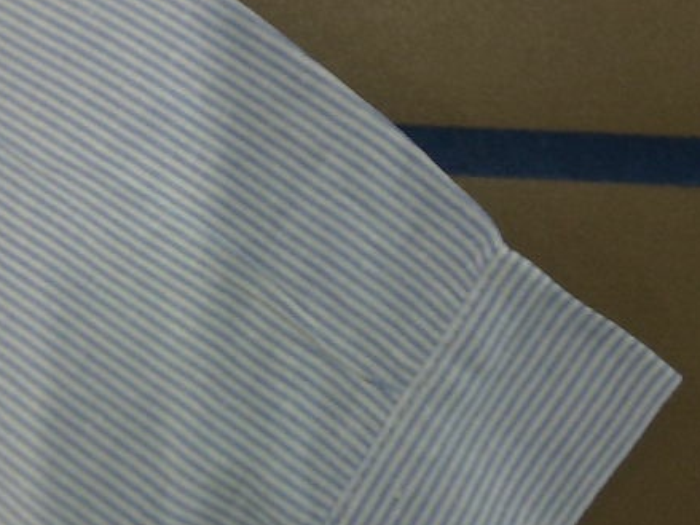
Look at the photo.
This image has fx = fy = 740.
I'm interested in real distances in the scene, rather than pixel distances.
Q: How far apart, point to point, are pixel (326, 98) and pixel (609, 453)?
A: 9.0 cm
Q: What depth does the camera see pixel (177, 334) at?
A: 14.6 cm
Q: What's the straight distance from pixel (472, 158) over to pixel (177, 334)?
A: 6.9 cm
Q: How far is pixel (238, 35) from me, looking through this camera?
A: 15.0 cm
Q: distance from camera to pixel (555, 441)?
A: 14.4 cm
Q: Are the camera and pixel (472, 158) separated by more than 30 cm? (Y/N)
A: N
